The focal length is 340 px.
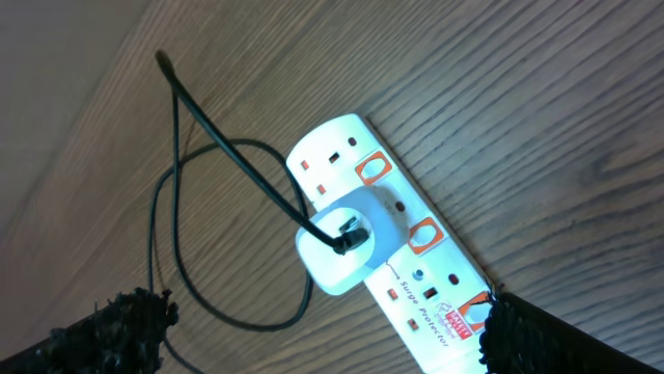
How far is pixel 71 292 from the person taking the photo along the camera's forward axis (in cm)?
46.4

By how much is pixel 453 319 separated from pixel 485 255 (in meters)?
0.046

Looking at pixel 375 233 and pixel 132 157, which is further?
pixel 132 157

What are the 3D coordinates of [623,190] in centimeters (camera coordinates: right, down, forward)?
(16.1, 0.3, 18.3)

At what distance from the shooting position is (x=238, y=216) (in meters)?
0.314

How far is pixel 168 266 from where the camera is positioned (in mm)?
363

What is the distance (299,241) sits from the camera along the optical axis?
21.6 cm

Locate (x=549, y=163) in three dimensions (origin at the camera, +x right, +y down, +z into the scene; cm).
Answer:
(13.1, -1.3, 19.8)

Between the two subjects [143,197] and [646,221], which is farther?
[143,197]

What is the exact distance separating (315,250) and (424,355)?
97mm

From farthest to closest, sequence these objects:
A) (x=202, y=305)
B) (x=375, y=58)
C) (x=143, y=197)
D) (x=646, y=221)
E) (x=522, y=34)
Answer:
1. (x=143, y=197)
2. (x=202, y=305)
3. (x=375, y=58)
4. (x=522, y=34)
5. (x=646, y=221)

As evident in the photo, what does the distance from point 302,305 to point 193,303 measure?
13.8cm

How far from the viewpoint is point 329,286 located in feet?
0.683

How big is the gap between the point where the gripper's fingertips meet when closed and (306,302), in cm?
19.6

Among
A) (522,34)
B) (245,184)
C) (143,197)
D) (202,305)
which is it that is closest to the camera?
(522,34)

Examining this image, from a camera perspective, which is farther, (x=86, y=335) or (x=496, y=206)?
(x=496, y=206)

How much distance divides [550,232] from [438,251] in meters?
0.066

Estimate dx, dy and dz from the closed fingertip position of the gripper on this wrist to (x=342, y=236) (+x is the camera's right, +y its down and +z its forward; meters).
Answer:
(0.007, -0.008, 0.081)

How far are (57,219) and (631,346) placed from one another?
623 millimetres

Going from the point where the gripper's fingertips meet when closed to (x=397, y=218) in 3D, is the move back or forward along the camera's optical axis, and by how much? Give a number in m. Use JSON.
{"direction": "forward", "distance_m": 0.103}

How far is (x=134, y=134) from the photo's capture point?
1.250ft

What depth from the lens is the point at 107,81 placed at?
401 millimetres

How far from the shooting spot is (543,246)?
201 millimetres

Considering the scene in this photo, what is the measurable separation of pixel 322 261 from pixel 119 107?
1.095ft

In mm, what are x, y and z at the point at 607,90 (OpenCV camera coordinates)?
(153, -52, 184)

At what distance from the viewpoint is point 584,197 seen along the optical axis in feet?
0.625

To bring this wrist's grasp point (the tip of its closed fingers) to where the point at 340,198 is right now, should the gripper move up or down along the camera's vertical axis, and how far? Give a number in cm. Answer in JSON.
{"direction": "up", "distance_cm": 2.7}
